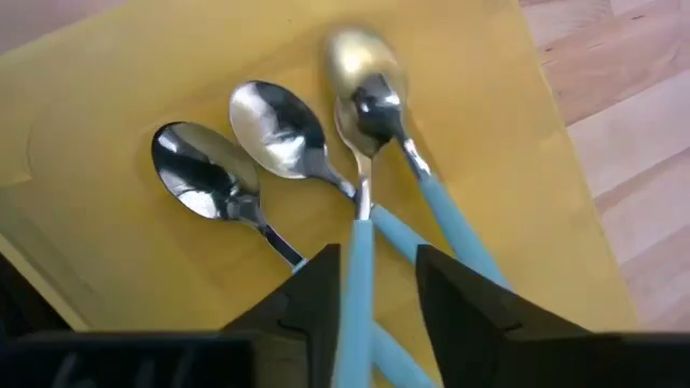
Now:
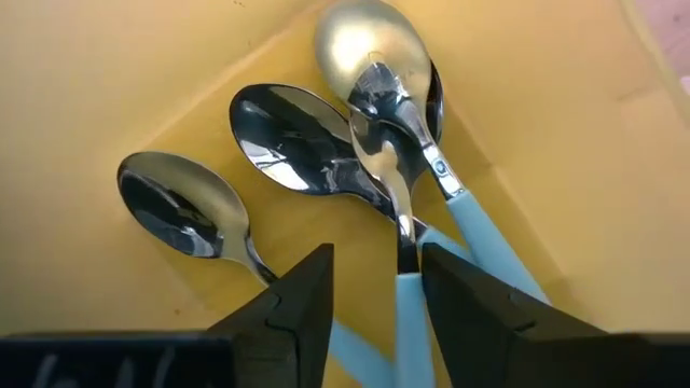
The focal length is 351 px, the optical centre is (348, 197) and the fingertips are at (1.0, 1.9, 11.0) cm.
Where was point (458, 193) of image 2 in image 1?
[429, 181]
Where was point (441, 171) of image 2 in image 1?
[417, 160]
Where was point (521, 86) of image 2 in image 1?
[469, 116]
